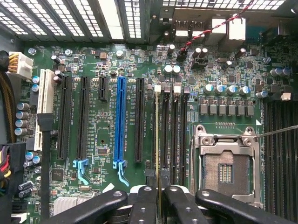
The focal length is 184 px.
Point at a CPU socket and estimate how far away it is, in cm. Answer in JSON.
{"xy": [226, 168], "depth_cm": 19.8}
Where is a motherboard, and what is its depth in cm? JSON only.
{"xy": [100, 139], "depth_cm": 20.2}
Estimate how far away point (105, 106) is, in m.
0.205
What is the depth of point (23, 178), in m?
0.197
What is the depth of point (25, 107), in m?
0.199
